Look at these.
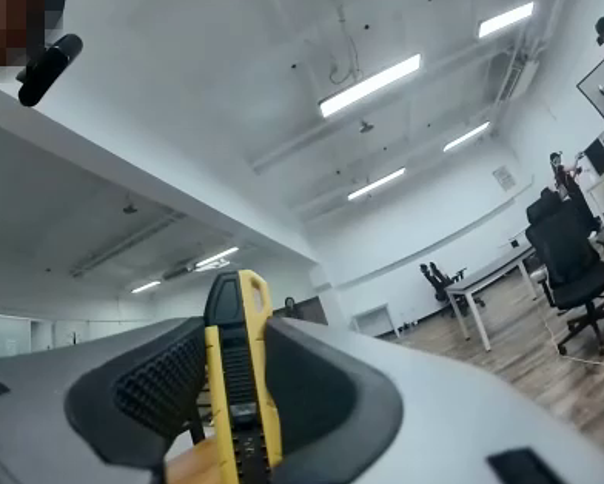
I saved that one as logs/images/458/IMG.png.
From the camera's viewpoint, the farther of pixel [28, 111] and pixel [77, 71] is pixel [77, 71].
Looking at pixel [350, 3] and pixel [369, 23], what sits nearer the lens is pixel [350, 3].
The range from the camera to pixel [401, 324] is 5.60 m.
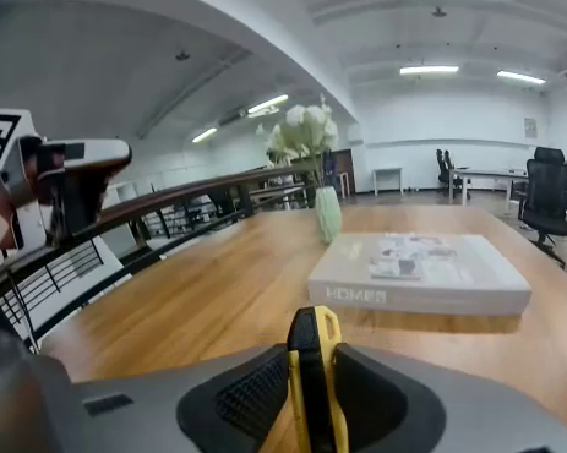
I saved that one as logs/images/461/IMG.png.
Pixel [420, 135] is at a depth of 4.21 m.
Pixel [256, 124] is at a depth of 5.66 m.
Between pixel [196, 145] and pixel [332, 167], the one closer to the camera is pixel [332, 167].
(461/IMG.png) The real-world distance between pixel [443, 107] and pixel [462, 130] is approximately 0.81 m.
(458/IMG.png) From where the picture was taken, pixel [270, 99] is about 2.77 m away.
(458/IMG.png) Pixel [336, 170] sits 4.92 m from the camera.
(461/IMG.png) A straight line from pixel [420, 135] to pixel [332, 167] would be 2.72 m long.
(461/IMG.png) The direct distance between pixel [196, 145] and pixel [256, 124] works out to 2.69 m.
